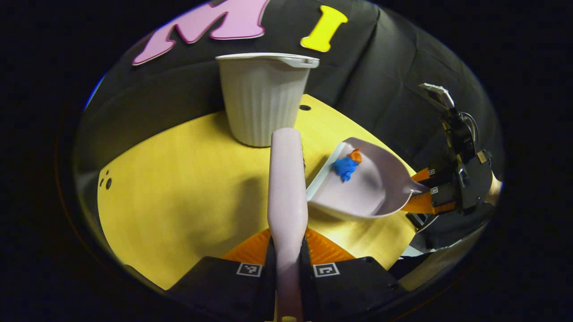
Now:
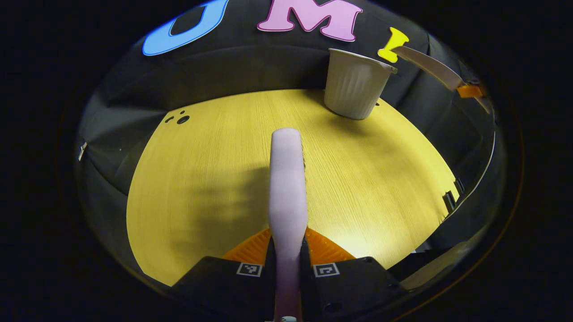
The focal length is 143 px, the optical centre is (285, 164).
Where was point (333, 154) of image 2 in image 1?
hidden
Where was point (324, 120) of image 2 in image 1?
hidden
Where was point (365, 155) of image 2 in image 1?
hidden
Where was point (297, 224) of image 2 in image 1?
moved
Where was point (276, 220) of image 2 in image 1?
moved
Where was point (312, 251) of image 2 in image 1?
on the gripper
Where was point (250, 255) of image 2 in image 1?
on the gripper
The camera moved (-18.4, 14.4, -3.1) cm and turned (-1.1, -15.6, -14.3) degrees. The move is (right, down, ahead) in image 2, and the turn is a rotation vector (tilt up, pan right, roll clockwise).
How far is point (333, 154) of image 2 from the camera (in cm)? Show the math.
Match in image 1: hidden, so can't triangulate
Estimated depth ≈ 31.9 cm
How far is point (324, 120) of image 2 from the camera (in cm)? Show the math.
Match in image 1: hidden, so can't triangulate
Estimated depth ≈ 39.9 cm
